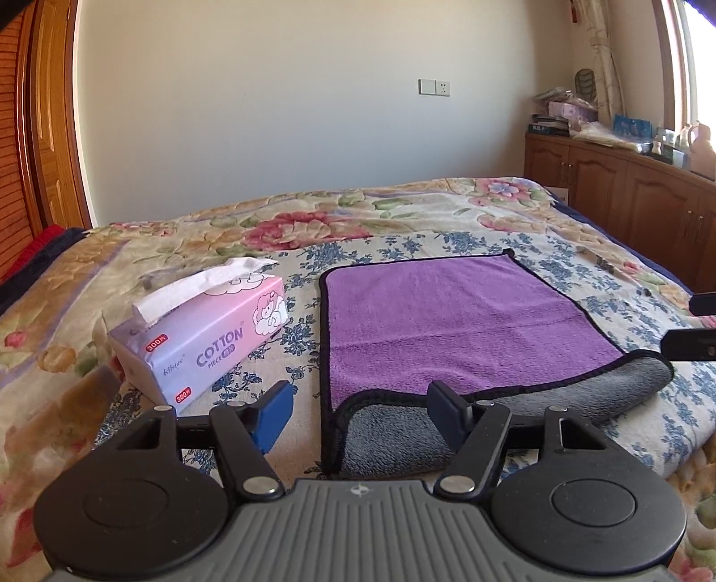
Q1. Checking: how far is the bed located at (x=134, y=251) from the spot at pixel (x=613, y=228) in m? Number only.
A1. 1.70

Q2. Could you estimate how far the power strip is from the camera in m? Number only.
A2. No power strip in this image

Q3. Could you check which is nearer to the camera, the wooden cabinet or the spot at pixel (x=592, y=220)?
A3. wooden cabinet

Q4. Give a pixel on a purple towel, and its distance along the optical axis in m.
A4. (x=452, y=323), 0.32m

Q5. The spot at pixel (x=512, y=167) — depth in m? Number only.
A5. 1.68

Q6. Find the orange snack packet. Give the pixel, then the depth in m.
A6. Can't see any orange snack packet

